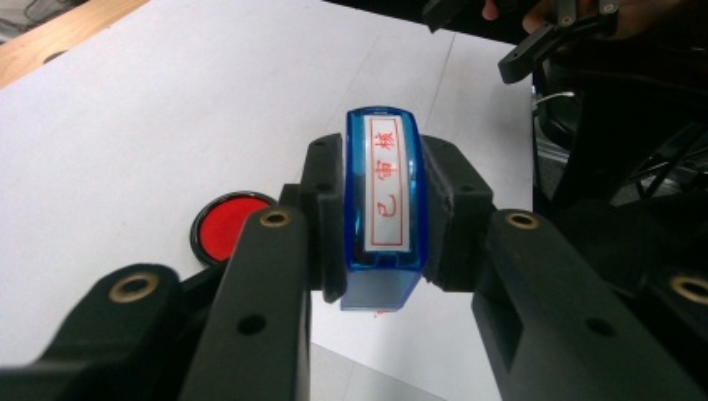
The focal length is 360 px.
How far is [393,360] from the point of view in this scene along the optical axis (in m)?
0.223

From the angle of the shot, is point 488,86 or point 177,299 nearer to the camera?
point 177,299

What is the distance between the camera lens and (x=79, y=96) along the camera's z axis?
0.344m

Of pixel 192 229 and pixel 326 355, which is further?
pixel 192 229

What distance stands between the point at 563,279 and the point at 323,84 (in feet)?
1.199

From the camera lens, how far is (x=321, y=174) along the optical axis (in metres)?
0.090

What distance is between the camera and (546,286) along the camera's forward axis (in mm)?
61

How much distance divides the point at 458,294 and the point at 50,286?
269 millimetres

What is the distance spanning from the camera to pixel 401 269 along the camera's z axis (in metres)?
0.093

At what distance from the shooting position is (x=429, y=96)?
0.399 m

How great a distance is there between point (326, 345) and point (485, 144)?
0.246 meters

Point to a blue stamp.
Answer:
(383, 201)

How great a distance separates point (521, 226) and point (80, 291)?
0.265 meters

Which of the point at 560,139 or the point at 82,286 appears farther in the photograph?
the point at 560,139

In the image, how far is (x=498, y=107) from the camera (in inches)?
15.72

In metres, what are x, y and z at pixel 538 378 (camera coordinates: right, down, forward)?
(0.030, 0.029, 0.058)

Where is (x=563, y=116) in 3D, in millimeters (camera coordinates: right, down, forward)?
(462, -187, 794)

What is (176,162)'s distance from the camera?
304 millimetres
